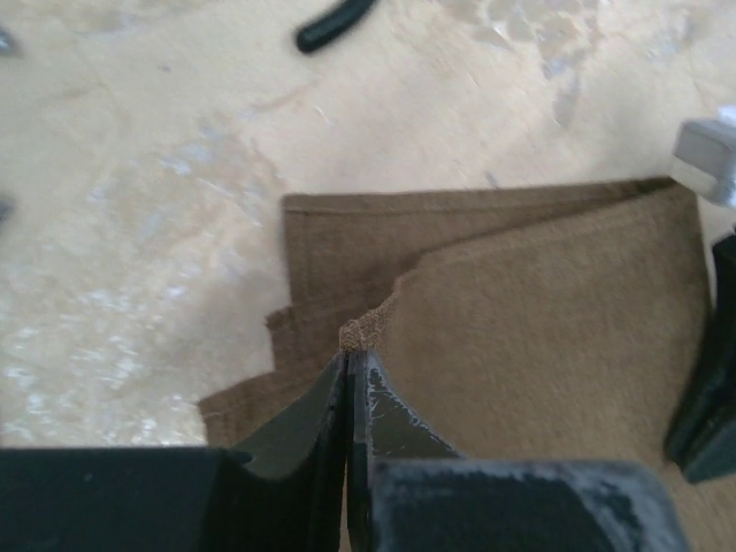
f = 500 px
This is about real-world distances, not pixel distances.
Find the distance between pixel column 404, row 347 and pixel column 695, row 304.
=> Approx. 149 mm
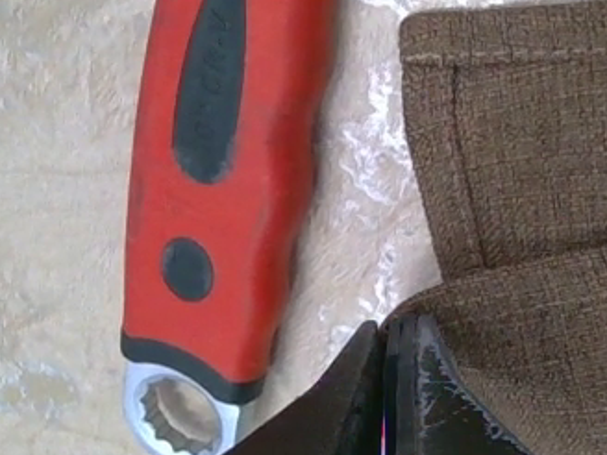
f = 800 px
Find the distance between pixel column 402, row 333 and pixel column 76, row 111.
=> Approx. 91 mm
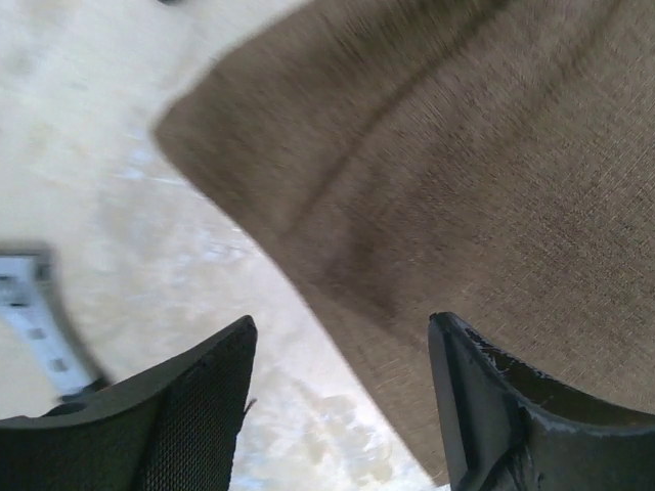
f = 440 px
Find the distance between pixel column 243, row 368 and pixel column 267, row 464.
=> Approx. 148 mm
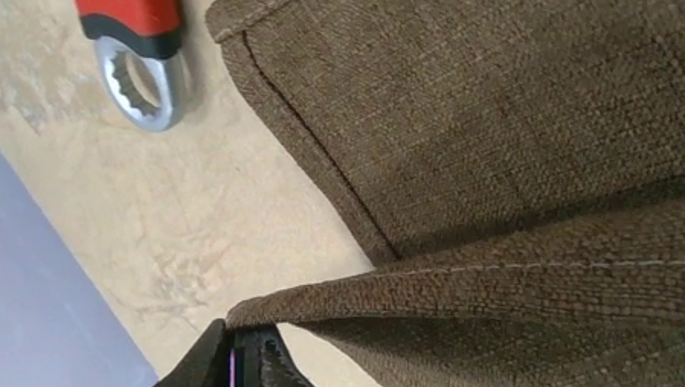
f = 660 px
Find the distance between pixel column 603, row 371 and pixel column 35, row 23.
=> Approx. 201 mm
